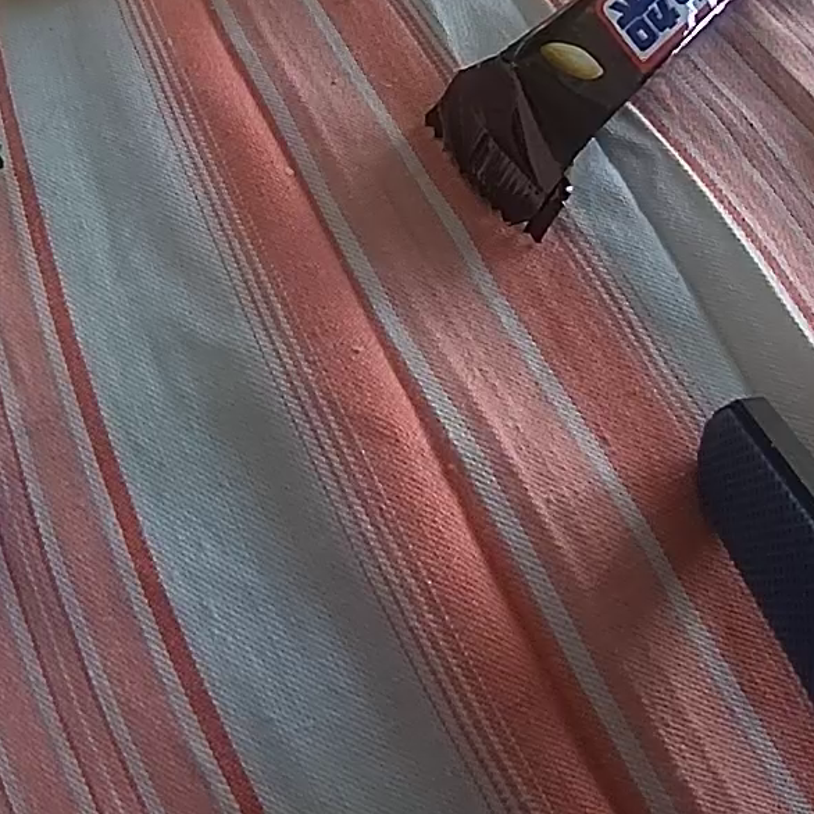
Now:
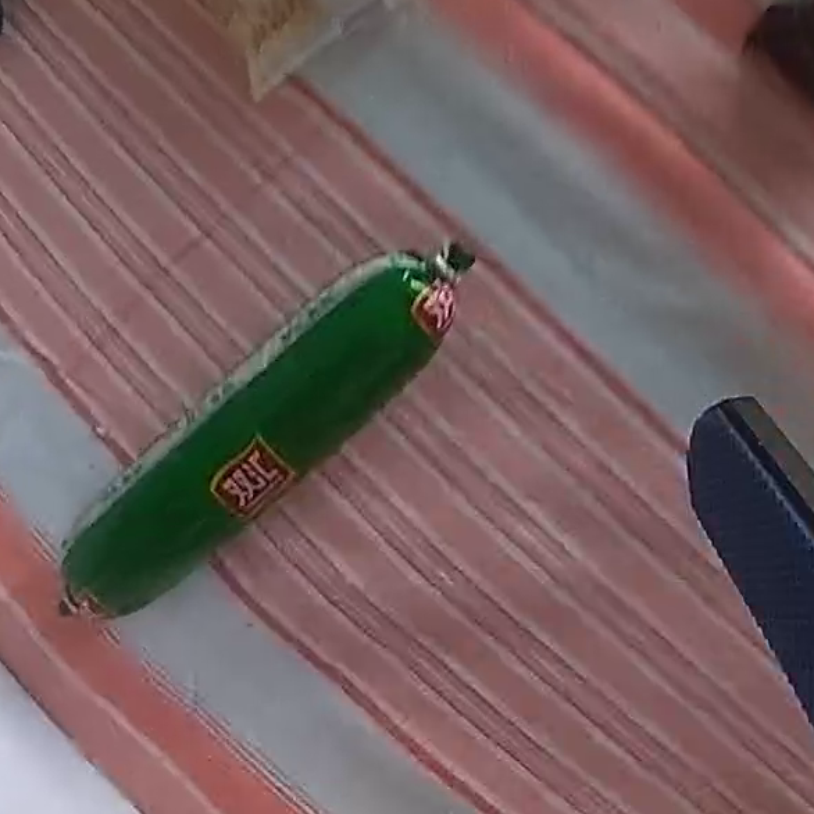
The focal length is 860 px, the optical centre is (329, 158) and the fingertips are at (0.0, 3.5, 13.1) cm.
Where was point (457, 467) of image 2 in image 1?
out of view
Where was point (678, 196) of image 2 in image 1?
[258, 223]
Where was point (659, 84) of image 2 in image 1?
[301, 120]
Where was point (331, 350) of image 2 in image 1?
out of view
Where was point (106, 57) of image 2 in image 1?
out of view
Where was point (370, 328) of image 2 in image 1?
out of view
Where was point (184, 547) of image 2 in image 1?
out of view
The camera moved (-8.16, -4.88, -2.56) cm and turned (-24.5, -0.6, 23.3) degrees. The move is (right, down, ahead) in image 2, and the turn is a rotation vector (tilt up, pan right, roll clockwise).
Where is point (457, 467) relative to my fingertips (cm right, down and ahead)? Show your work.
Match in image 1: out of view, so can't triangulate
Estimated depth ≈ 14.8 cm
Right of the camera ≈ 2.3 cm
Down from the camera ≈ 5.6 cm
From the fingertips = (right, down, depth) − fingertips = (2.3, 5.6, 14.8) − (0.0, 3.5, 13.1) = (2.3, 2.1, 1.7) cm
If I closed now, would that point be between the fingertips? no
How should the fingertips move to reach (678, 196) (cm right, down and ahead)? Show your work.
Match in image 1: (258, 223)
Lens distortion: noticeable, but triangulation still works here
With the camera's turn undone = (258, 223) rotated by (24.5, 0.6, -23.3) degrees = (219, -124)
Disparity in x = 219 − 678 = -459 px
Pixels from centre = 219 − 329 = -110 px
Depth = (focal length × move right − pixels from centre × move ahead) ÷ disparity = (860 × (-8.16) − (-110) × (-2.56)) ÷ (-459) = (-7017.6 − 281.6) ÷ (-459) = -7299.2 ÷ (-459) = 15.9 cm
Right of the camera ≈ 6.8 cm
Down from the camera ≈ 0.7 cm
From the fingertips = (right, down, depth) − fingertips = (6.8, 0.7, 15.9) − (0.0, 3.5, 13.1) = (6.8, -2.8, 2.8) cm
If I closed now, would that point be between the fingertips? no
